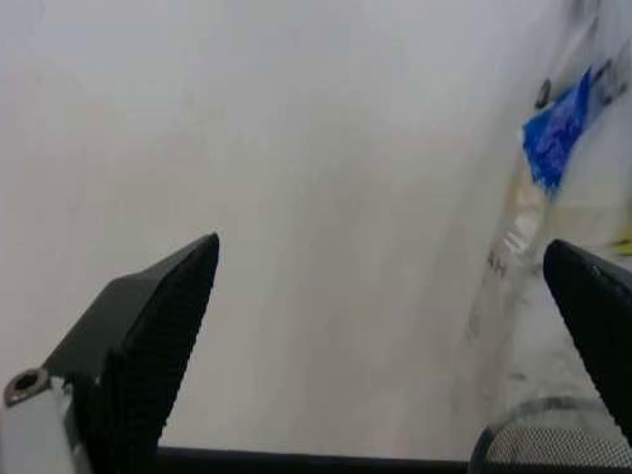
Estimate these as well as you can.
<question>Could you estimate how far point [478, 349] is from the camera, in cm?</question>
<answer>53.6 cm</answer>
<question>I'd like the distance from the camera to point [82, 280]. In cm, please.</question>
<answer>55.2 cm</answer>
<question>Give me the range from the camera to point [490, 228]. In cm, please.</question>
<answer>49.2 cm</answer>
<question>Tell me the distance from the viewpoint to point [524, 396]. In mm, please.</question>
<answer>550 mm</answer>
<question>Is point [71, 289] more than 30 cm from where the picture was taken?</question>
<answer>yep</answer>
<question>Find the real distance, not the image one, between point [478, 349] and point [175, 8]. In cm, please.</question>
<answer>47.9 cm</answer>
